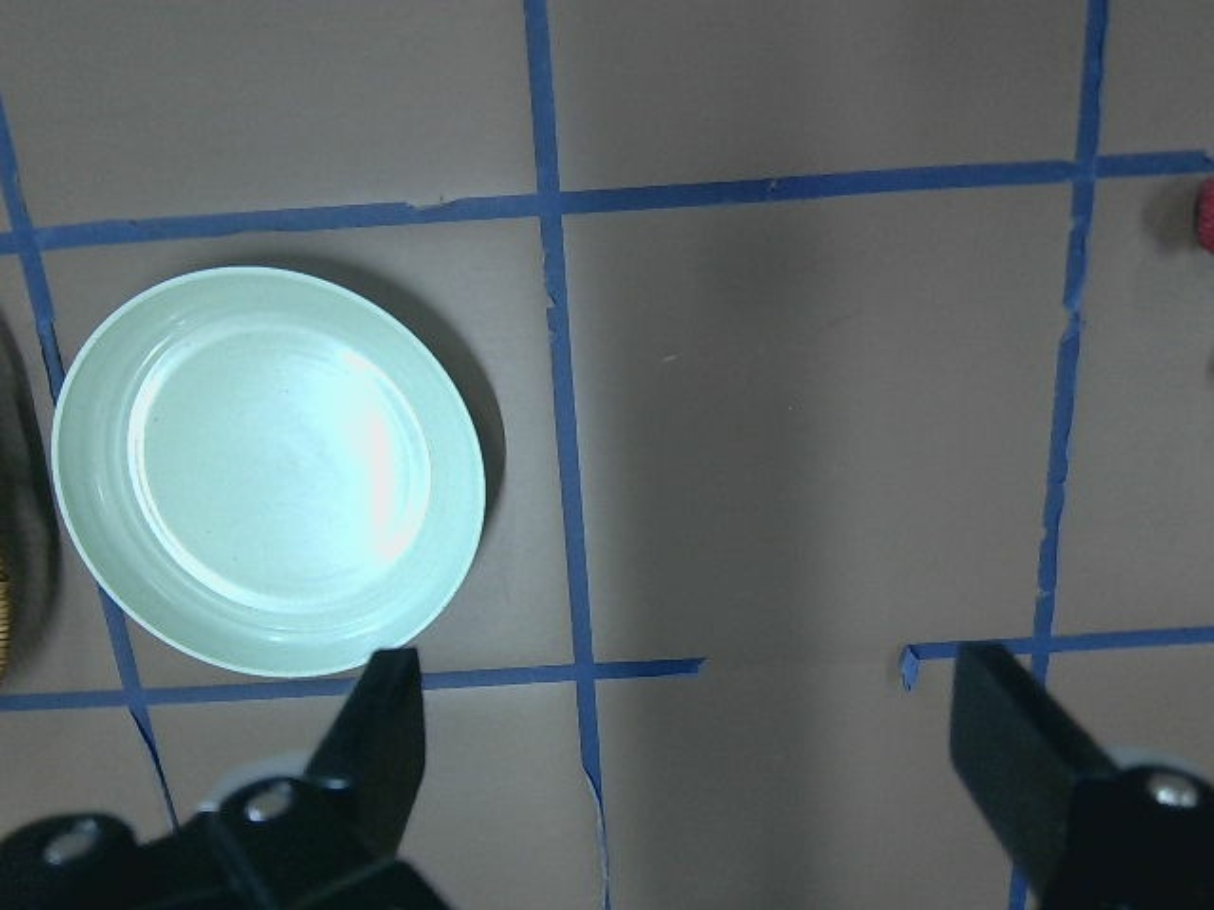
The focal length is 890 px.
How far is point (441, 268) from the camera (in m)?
0.404
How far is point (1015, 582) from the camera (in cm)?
45.2
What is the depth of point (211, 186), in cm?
39.4
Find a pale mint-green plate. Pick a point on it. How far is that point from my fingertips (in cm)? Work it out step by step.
Where the fingertips would meet: pixel (685, 667), depth ~ 15.9 cm
Pale mint-green plate: pixel (268, 454), depth ~ 42.4 cm
Forward = object depth - fingertip depth = 42.4 - 15.9 = 26.5 cm
Right of the fingertips ~ -18.0 cm
Down from the fingertips ~ -3.8 cm
Total distance = sqrt(forward**2 + right**2 + down**2) = sqrt(26.5**2 + (-18.0)**2 + (-3.8)**2) = 32.3 cm
